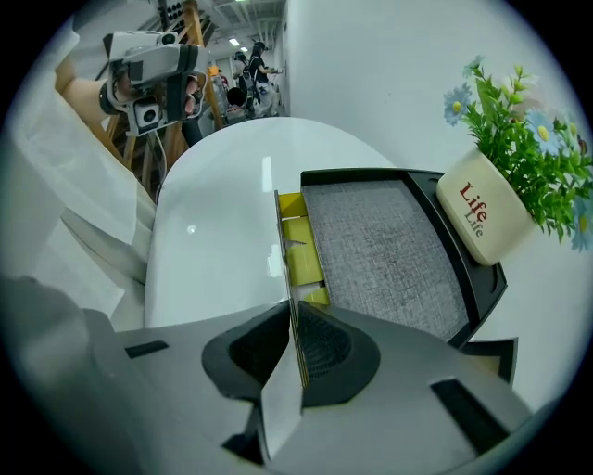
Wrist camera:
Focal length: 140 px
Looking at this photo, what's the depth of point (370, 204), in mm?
145 millimetres or so.
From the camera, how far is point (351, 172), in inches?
Approximately 6.1 inches.
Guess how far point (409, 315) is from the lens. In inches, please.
Point (409, 315) sits about 3.6 inches away.
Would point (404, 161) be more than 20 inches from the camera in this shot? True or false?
false
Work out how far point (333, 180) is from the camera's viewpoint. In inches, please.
6.1 inches, roughly.
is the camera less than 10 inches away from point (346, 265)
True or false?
true
